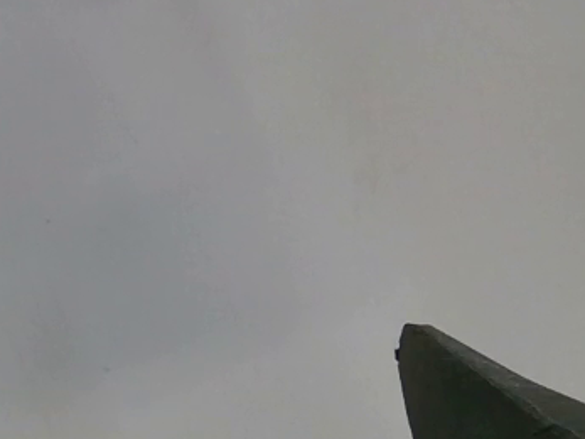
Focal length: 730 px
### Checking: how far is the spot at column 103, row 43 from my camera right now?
27.3 centimeters.

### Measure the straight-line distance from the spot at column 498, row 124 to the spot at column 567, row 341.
7.7 centimeters.

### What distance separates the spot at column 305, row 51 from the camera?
27.0 centimeters.

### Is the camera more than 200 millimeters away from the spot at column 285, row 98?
Yes.

